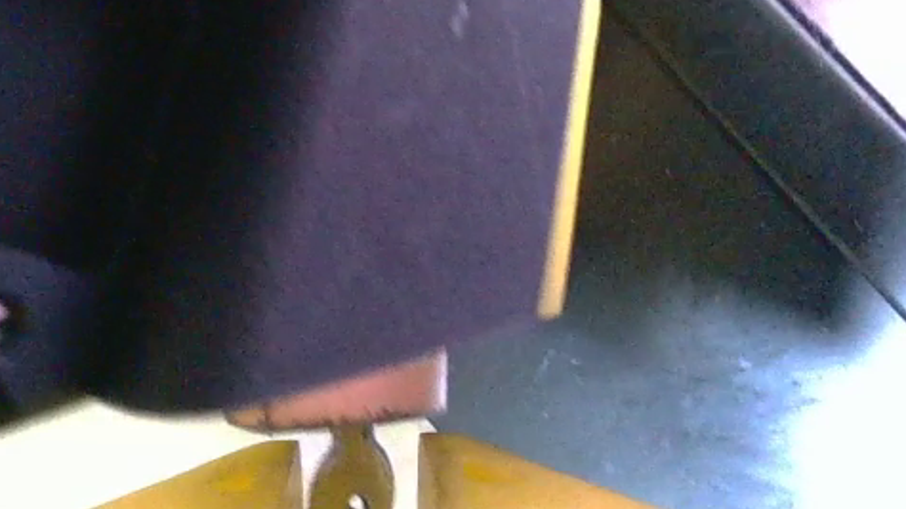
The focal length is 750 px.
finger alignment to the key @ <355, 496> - Left 0.1 cm; down 0.2 cm.
